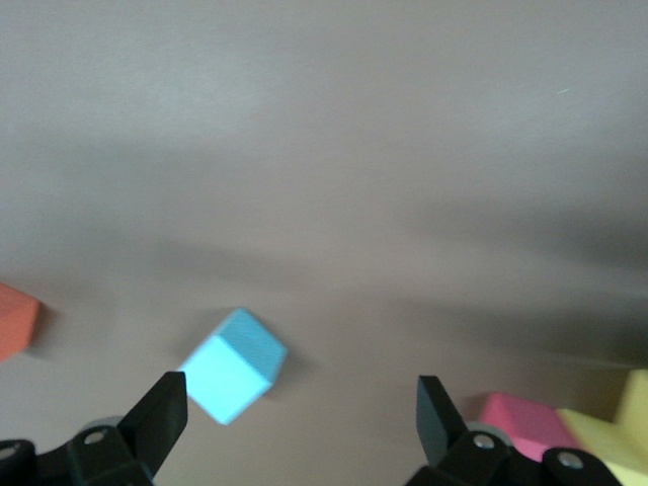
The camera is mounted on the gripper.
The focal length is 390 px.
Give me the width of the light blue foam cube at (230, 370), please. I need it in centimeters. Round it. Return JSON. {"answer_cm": 8}
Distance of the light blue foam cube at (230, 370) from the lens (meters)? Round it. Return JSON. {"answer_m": 0.31}
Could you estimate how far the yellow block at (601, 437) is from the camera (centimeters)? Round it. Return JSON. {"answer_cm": 32}
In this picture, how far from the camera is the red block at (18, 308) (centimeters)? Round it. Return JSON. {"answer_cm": 37}
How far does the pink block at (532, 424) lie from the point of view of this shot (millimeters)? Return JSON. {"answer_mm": 319}
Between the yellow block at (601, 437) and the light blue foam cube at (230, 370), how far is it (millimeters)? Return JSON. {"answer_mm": 311}
